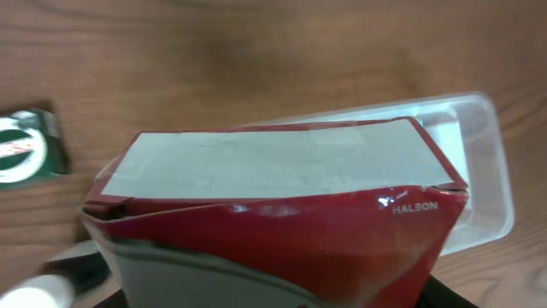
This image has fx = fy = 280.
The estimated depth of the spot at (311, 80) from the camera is 0.320 metres.
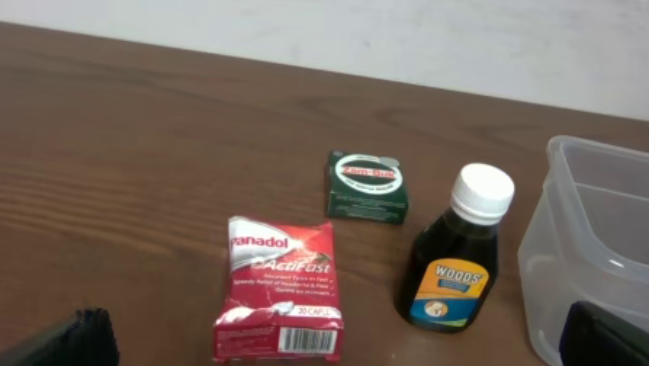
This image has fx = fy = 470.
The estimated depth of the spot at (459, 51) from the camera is 0.576 metres.
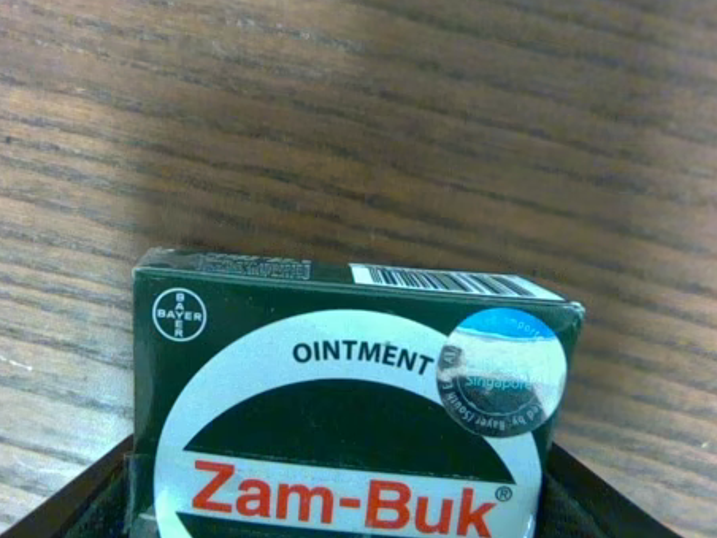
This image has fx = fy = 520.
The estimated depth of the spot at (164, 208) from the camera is 0.092 metres.
